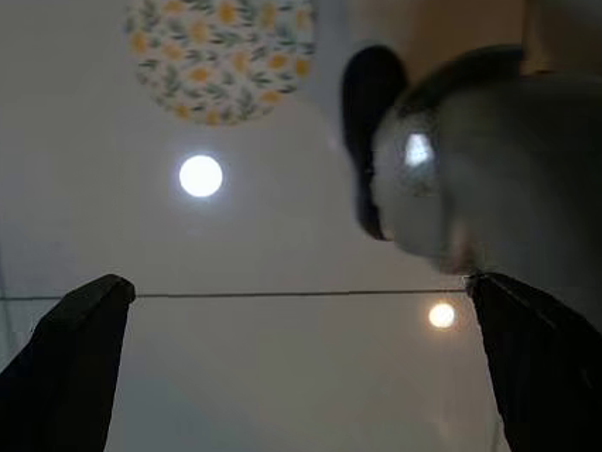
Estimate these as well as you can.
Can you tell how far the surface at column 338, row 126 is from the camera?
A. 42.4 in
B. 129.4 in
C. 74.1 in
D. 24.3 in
D.
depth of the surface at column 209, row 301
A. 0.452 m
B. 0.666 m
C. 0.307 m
B.
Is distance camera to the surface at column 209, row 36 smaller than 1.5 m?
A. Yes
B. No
A.
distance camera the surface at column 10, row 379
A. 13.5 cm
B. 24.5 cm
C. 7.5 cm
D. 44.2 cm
C.
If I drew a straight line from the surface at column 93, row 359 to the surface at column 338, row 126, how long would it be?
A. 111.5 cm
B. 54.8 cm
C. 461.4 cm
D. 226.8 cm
B.
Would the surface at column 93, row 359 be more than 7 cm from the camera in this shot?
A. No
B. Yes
B.
